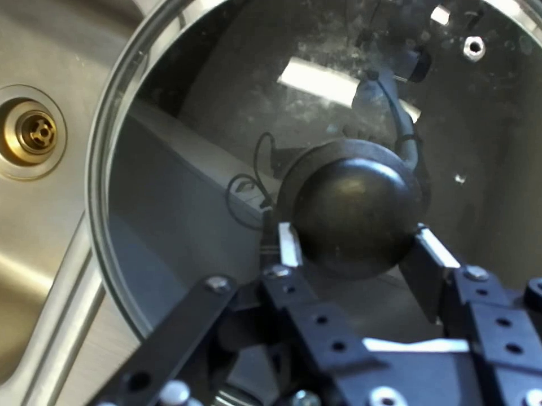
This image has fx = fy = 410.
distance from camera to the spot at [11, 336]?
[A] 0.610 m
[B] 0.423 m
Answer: B
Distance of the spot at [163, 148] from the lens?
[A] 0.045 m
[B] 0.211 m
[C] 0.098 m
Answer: B
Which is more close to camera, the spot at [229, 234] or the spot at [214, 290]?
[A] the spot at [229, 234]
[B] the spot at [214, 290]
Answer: B
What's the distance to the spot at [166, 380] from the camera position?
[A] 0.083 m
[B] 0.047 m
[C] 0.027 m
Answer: A
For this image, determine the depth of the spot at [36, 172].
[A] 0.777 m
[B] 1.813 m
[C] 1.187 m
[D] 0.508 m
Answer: D
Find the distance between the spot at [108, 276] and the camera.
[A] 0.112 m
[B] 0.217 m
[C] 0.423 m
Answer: B
